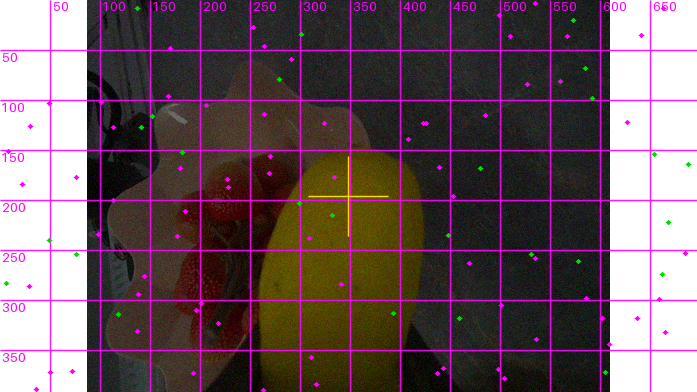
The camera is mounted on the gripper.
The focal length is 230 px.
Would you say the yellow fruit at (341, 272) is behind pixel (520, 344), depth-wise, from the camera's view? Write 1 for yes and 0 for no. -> 0
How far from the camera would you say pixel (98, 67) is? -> I'd say 0.34 meters.
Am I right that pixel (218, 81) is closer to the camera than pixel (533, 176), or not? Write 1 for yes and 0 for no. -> 0
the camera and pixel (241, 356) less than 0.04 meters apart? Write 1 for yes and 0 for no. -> 0
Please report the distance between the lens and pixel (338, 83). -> About 0.22 meters from the camera.
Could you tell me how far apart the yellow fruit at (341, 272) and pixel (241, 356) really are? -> Looks like 0.04 meters.
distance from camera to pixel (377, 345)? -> It's about 0.06 meters away.
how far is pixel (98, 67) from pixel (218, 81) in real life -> Around 0.28 meters.
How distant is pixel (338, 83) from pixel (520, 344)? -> 0.23 meters or so.
